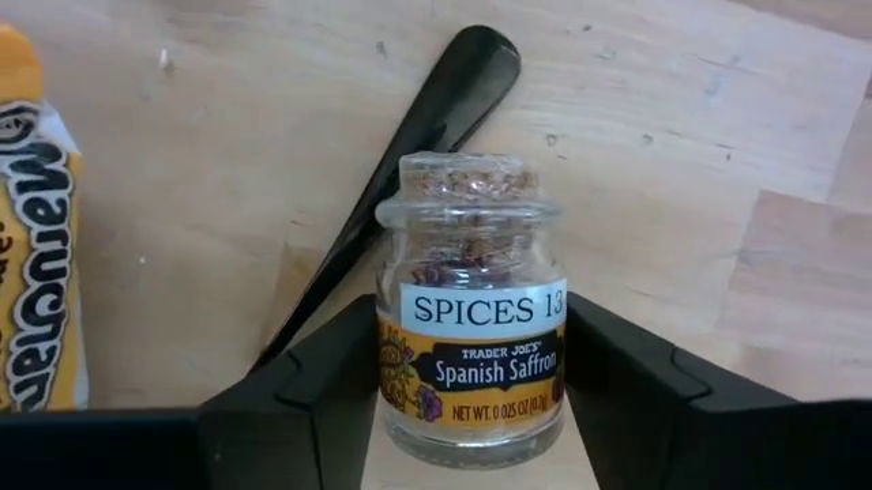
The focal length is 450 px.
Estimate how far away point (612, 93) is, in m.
0.114
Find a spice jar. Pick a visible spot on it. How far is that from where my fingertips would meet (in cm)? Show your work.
Where the fingertips would meet: pixel (478, 317), depth: about 10.9 cm
Spice jar: pixel (470, 274), depth: about 7.7 cm
Forward = object depth - fingertip depth = 7.7 - 10.9 = -3.2 cm
Right of the fingertips: about -0.4 cm
Down from the fingertips: about -1.3 cm
Straight-line distance = sqrt(forward^2 + right^2 + down^2) = sqrt((-3.2)^2 + (-0.4)^2 + (-1.3)^2) = 3.5 cm
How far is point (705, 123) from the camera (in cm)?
11.6
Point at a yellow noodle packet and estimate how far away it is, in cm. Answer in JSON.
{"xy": [44, 374], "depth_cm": 8.6}
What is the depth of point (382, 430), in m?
0.124
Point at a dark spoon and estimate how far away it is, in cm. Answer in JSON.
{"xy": [477, 70], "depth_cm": 10.9}
